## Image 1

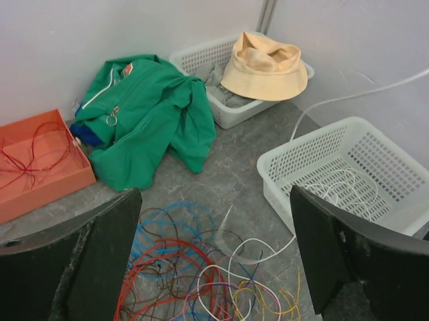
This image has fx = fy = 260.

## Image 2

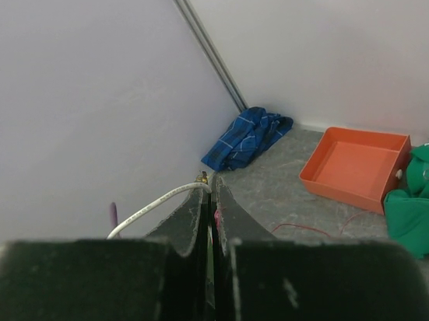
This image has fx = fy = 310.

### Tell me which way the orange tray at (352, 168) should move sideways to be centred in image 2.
Left

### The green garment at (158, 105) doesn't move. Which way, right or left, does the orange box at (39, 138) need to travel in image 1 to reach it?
Right

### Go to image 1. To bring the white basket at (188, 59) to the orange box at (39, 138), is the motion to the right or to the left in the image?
Left

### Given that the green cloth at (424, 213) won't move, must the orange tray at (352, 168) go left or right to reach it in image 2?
Right

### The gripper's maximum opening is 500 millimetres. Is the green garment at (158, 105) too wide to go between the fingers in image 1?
No

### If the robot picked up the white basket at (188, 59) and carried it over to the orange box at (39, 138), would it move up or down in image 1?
Down

